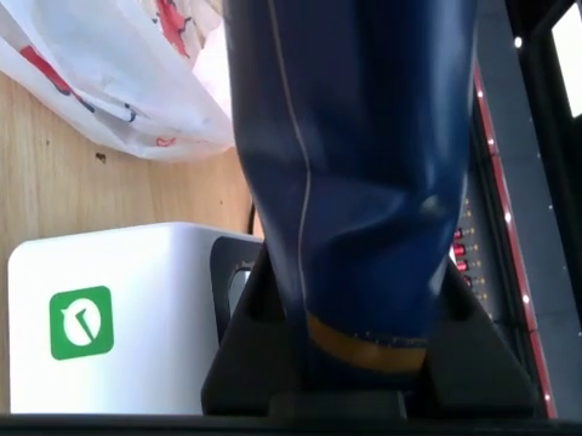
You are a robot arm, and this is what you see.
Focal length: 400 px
Q1. Distance from the spot at (50, 38) to the white scanner box at pixel (112, 321) in centimetres? Number only.
A1. 9.0

Q2. farther from camera: the spot at (16, 323) or the spot at (518, 246)?
A2. spot at (518, 246)

Q3. In the actual world, the spot at (518, 246) is how far from the spot at (16, 323) in centimetres? Number only.
A3. 262.4

Q4. Would you say the white scanner box at pixel (112, 321) lies more than 19 cm from where the camera is? Yes or no?
A4. No.

